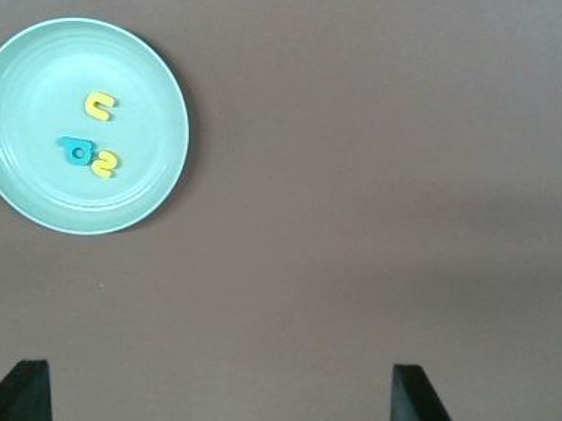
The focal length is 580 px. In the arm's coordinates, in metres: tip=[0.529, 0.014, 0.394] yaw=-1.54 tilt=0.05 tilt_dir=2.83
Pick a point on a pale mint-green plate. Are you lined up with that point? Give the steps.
Pale mint-green plate: pixel (81, 125)
Spot straight below the gripper: (256, 159)
Error right in the picture ≈ -0.164 m
Error up in the picture ≈ 0.035 m
Picture right, in the arm's axes = (cos(yaw), sin(yaw)) = (cos(-1.54), sin(-1.54)) = (0.031, -1.000)
Picture up, in the arm's axes = (-sin(yaw), cos(yaw)) = (1.000, 0.031)
Move = error right × picture right + error up × picture up = -0.164 × (0.031, -1.000) + 0.035 × (1.000, 0.031) = (0.030, 0.165) m
Target = tip + move = (0.529, 0.014) + (0.030, 0.165) = (0.559, 0.179) m
Length of the move = √(0.030² + 0.165²) = 0.168 m
Lined up (within 0.02 m)? 0.168 ≥ 0.02, so no
